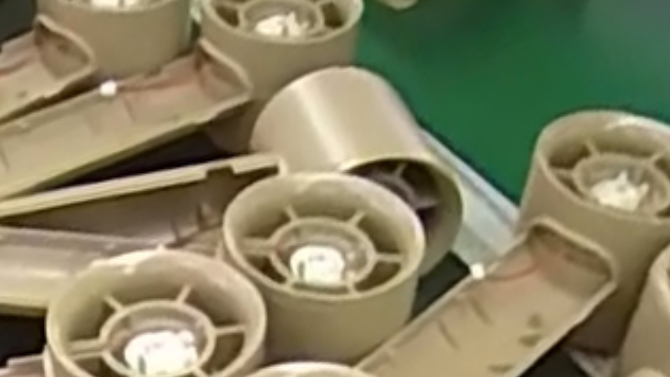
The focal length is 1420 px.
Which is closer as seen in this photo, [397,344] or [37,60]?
[397,344]

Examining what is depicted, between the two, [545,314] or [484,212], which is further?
[484,212]

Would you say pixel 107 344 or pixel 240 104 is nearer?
pixel 107 344

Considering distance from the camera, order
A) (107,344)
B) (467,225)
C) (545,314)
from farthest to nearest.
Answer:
(467,225)
(545,314)
(107,344)

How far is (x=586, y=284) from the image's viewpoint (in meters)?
0.441

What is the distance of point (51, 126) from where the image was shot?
0.485 m

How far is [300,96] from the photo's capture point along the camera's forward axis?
47.9 centimetres

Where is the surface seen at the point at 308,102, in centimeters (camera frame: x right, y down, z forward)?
(-0.9, -2.9, 48.1)

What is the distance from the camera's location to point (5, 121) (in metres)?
0.478

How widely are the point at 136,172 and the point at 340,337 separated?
9.9 cm

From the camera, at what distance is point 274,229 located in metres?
0.417

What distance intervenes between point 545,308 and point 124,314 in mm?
131

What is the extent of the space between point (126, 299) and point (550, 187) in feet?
0.464

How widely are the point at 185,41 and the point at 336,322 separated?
0.524 feet

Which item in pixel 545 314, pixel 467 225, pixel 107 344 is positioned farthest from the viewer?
pixel 467 225

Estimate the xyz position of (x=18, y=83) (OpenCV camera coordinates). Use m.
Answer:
(-0.112, -0.037, 0.498)

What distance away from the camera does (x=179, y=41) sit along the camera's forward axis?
0.512 metres

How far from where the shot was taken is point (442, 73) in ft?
2.304

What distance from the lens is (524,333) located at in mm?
423

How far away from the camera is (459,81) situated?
0.712 metres

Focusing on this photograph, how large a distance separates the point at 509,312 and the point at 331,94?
3.93 inches

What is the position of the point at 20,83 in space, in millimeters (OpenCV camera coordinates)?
(-112, -38, 499)
